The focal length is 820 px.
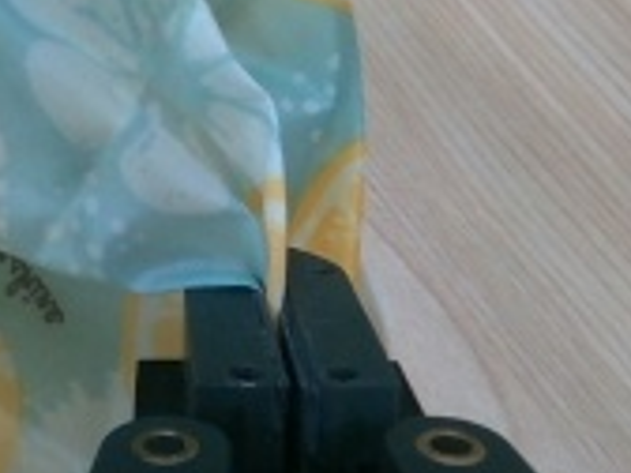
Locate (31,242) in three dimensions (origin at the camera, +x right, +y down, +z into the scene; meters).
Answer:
(-0.037, 0.001, 0.103)

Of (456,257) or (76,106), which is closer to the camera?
(76,106)

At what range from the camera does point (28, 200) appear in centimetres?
10.3

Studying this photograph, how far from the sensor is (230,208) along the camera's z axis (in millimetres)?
100

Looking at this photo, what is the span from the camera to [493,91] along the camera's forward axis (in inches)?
7.18

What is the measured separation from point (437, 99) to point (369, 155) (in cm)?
2.0

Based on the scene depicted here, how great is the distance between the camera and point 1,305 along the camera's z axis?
12.5 cm

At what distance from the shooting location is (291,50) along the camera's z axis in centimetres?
13.8

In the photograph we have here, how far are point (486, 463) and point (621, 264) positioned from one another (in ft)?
0.36

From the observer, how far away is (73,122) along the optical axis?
103 mm

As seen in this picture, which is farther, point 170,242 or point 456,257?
point 456,257

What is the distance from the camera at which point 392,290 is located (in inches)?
6.41

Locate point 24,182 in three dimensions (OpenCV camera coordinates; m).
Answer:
(-0.038, -0.007, 0.103)

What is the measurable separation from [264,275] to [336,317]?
0.040 feet

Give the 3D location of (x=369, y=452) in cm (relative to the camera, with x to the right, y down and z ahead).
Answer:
(0.5, 2.0, 7.8)

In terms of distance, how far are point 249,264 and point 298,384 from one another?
0.02 metres

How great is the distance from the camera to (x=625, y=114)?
0.18 m

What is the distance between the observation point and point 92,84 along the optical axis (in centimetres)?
10.3

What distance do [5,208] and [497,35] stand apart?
0.12 meters
